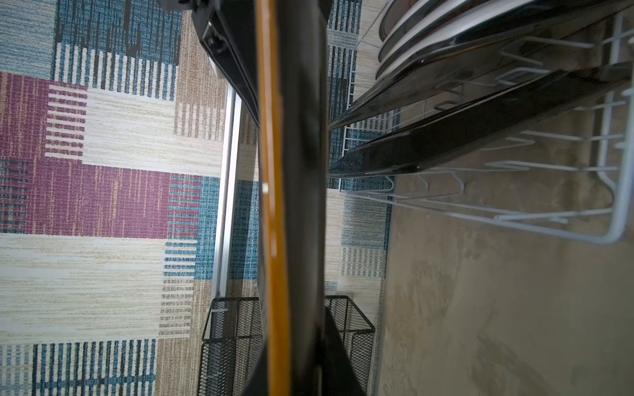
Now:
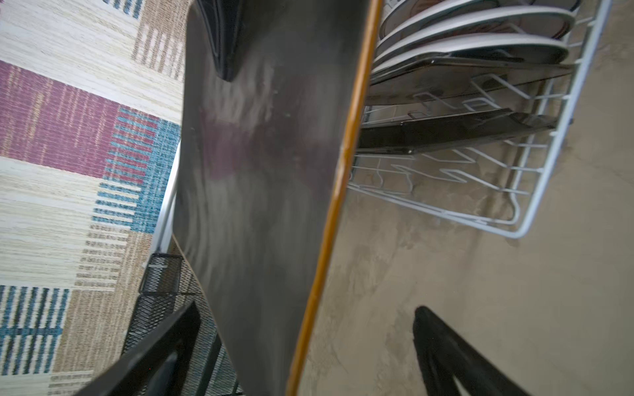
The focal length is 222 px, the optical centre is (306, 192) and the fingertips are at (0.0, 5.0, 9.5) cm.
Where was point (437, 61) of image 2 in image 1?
[429, 59]
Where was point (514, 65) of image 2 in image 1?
[549, 22]
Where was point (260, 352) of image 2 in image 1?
out of view
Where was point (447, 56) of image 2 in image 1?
[448, 45]
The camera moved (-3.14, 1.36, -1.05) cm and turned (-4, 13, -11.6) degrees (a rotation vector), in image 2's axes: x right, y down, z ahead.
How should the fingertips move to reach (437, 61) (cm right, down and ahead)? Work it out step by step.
Same point in image 1: (429, 59)
Lens distortion: small, but non-square pixels can throw off triangulation
Depth ≈ 16.7 cm
Right of the camera ≈ 9.9 cm
Down from the camera ≈ -9.2 cm
From the fingertips = (right, down, depth) − fingertips = (9.9, -9.2, 16.7) − (0.0, 5.0, 9.5) = (9.9, -14.2, 7.2) cm
Is that point where the fingertips would close? no
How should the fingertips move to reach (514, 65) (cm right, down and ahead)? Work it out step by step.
Same point in image 1: (549, 22)
Lens distortion: small, but non-square pixels can throw off triangulation
Depth ≈ 18.1 cm
Right of the camera ≈ 17.1 cm
Down from the camera ≈ -9.7 cm
From the fingertips = (right, down, depth) − fingertips = (17.1, -9.7, 18.1) − (0.0, 5.0, 9.5) = (17.1, -14.7, 8.6) cm
Is that point where the fingertips would close? no
